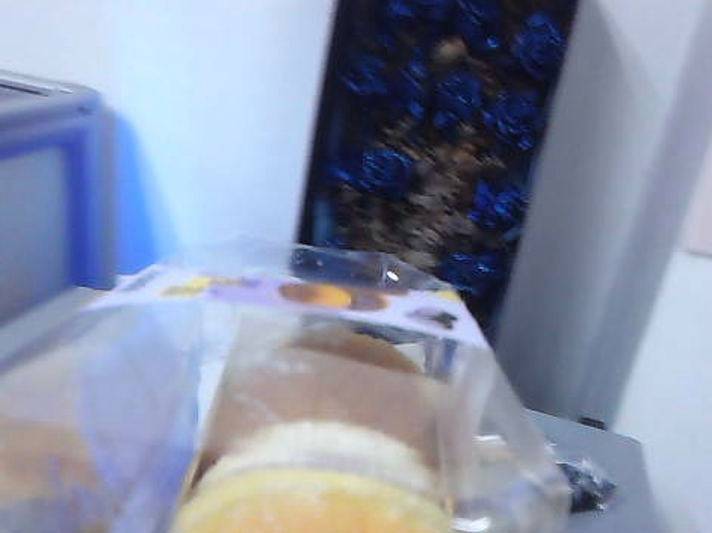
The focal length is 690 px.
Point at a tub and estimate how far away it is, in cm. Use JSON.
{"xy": [454, 124], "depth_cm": 64.8}
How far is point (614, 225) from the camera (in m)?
0.722
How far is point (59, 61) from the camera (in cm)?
80.8
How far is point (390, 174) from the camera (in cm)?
65.9
